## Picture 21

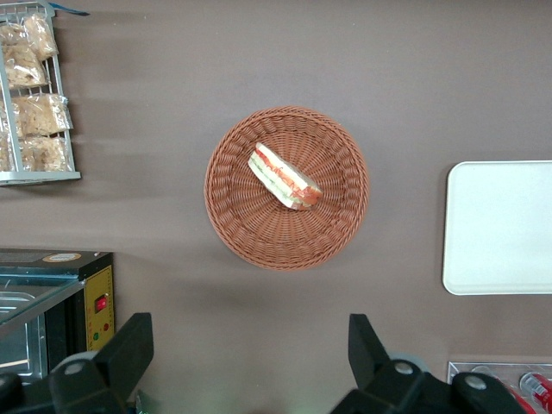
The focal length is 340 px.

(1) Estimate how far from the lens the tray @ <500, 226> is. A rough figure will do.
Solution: Roughly 656 mm from the viewpoint.
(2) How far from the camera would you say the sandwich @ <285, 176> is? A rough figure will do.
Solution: Around 541 mm.
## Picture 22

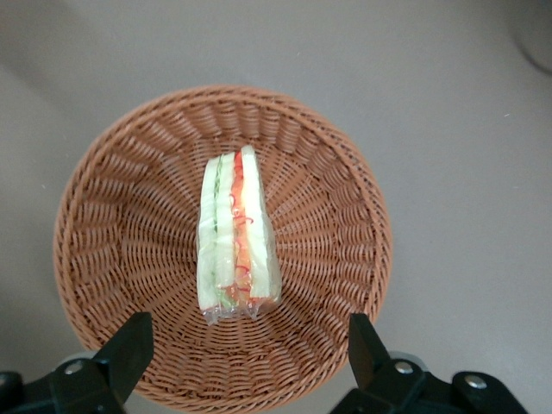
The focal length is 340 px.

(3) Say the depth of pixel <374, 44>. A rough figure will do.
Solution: It's roughly 344 mm from the lens.
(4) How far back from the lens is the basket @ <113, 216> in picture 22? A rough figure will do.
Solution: The camera is 318 mm from the basket @ <113, 216> in picture 22.
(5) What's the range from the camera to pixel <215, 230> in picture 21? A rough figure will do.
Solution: Its depth is about 665 mm.
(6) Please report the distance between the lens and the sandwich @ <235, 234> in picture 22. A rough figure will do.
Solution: Somewhere near 241 mm.
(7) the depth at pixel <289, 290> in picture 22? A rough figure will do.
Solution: 334 mm.
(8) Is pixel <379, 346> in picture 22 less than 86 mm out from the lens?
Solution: No.
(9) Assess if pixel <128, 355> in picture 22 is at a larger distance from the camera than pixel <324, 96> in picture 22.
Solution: No.
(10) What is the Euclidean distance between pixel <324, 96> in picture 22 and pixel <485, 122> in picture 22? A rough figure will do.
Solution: Roughly 178 mm.
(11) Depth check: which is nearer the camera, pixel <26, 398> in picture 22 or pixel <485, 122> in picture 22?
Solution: Going with pixel <26, 398> in picture 22.
